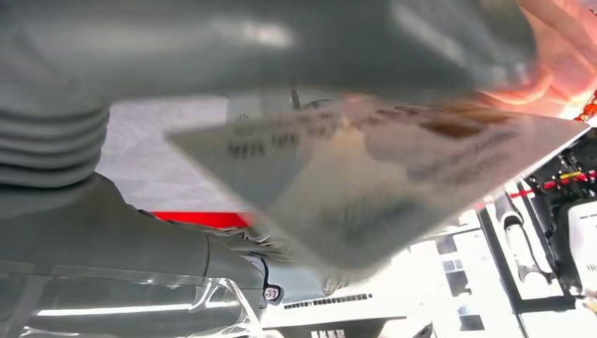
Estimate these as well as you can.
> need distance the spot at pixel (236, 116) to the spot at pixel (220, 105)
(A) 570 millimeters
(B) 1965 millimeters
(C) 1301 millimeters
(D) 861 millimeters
D
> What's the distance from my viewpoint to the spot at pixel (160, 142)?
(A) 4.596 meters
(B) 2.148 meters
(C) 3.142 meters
B
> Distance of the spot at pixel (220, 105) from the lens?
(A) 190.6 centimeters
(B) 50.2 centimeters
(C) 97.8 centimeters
A
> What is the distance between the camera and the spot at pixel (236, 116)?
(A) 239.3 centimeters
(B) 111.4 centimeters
B
